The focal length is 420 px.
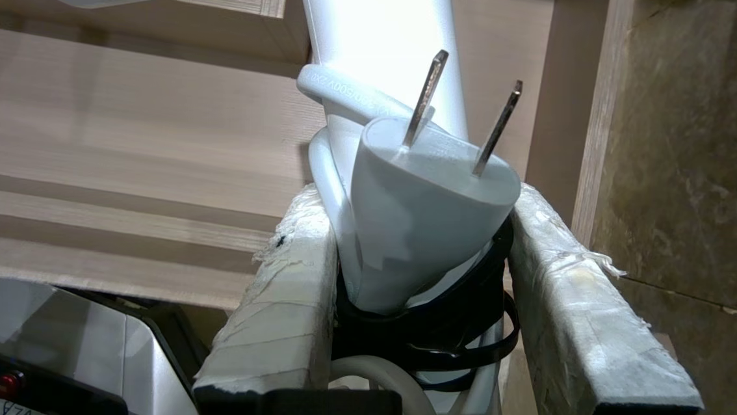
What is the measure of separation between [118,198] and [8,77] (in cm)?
17.3

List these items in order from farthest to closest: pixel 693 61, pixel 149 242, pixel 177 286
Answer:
pixel 693 61
pixel 149 242
pixel 177 286

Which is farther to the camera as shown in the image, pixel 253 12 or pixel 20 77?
pixel 20 77

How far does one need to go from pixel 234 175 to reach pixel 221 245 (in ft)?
0.473

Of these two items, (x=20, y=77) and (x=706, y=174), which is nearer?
(x=706, y=174)

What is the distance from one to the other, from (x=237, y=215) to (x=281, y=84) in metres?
0.145

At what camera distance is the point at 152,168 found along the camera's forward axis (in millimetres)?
454

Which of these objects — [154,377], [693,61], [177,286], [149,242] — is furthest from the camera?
[154,377]

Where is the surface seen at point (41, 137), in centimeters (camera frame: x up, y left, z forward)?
(7.4, 34.4, 45.6)

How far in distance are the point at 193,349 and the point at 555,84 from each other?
1.643 feet

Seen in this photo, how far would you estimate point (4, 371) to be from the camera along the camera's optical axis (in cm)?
46.9

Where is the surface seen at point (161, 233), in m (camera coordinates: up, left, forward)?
(-0.020, 0.161, 0.333)

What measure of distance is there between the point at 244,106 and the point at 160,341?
274 millimetres

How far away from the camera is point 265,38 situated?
38.1cm

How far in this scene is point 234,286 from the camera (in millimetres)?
250

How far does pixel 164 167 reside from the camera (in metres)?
0.454

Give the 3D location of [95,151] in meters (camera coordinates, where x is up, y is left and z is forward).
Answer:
(0.059, 0.289, 0.455)

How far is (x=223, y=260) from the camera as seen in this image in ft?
0.972

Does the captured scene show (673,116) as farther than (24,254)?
Yes

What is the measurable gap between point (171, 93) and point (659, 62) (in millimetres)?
516

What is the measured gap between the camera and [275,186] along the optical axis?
17.78 inches

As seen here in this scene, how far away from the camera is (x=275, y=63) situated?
44.6 centimetres

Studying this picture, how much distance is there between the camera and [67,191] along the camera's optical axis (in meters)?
0.447
